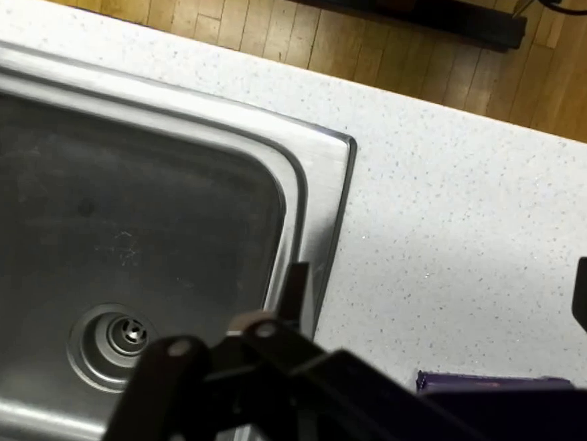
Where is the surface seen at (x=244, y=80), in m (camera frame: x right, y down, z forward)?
(-0.039, -0.116, 0.411)

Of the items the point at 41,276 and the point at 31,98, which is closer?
the point at 31,98

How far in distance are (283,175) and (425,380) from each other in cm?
22.5

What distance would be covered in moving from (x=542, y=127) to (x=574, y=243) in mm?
907

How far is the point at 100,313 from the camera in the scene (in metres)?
0.624

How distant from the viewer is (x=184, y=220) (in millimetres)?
578

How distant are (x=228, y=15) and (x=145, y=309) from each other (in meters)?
0.880

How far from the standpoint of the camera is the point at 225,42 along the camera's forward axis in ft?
4.120

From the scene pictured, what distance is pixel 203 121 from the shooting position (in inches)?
16.59

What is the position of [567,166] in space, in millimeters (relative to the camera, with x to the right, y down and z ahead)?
(231, -46, 388)

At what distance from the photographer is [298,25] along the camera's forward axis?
48.12 inches

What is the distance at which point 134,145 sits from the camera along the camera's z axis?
56.6 cm

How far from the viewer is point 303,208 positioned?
426 millimetres

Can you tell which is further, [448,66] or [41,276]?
[448,66]

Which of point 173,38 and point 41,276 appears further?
point 41,276

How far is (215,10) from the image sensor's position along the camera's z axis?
48.97 inches

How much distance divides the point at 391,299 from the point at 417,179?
0.111m
